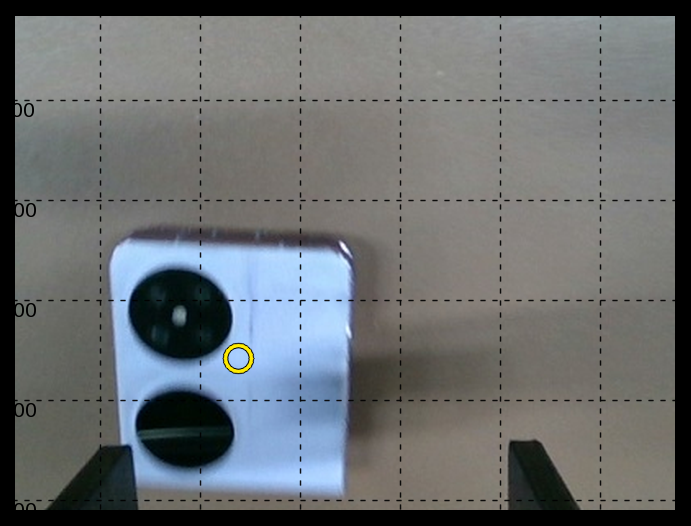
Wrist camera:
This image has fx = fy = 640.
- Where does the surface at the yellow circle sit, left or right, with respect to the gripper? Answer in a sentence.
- The surface at the yellow circle lies to the gripper's left.
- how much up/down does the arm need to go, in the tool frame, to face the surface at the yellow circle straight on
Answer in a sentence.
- Seen from the wrist camera, the surface at the yellow circle sits off the gripper axis vertically, at 0.018 m up.
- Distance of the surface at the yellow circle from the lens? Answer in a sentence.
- The image puts the surface at the yellow circle at a depth of 0.185 m.
